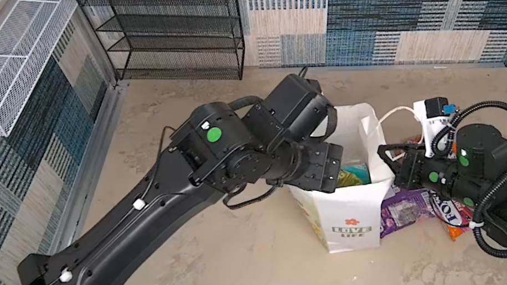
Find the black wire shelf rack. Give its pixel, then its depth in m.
(167, 16), 1.135 m
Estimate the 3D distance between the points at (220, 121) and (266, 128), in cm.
5.7
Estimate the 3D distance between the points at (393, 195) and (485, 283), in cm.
24.8
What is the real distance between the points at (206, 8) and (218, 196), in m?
0.800
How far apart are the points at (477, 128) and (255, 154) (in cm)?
33.2
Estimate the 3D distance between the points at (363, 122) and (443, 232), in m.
0.328
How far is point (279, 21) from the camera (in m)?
1.159
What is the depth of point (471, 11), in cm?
115.6
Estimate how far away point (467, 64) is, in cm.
129.4
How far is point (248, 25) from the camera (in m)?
1.167
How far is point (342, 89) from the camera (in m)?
1.196
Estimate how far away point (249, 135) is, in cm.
40.9
